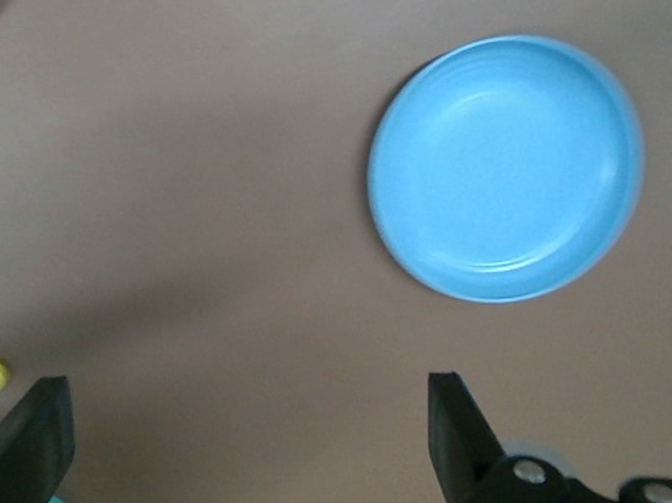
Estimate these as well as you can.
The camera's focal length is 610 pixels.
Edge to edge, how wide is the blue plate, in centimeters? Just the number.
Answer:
19.9
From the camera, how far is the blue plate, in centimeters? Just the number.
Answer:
45.4
